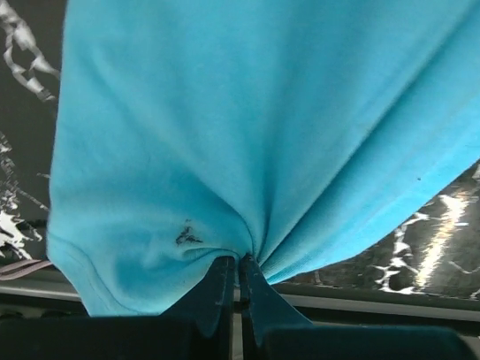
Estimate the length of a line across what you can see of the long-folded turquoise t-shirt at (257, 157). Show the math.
True span ≈ 16.4 cm
Endpoints: (54, 157), (478, 157)
Apparent span = 478 - 54 = 424 px
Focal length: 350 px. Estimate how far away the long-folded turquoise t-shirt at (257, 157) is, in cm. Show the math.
Depth = focal length × true span / apparent span = 350 × 16.4 / 424 = 13.5 cm
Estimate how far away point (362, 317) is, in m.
0.238
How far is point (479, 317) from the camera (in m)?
0.225
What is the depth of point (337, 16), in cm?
9.5
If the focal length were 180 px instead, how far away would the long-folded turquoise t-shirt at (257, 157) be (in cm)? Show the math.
Depth = focal length × true span / apparent span = 180 × 16.4 / 424 = 7.0 cm
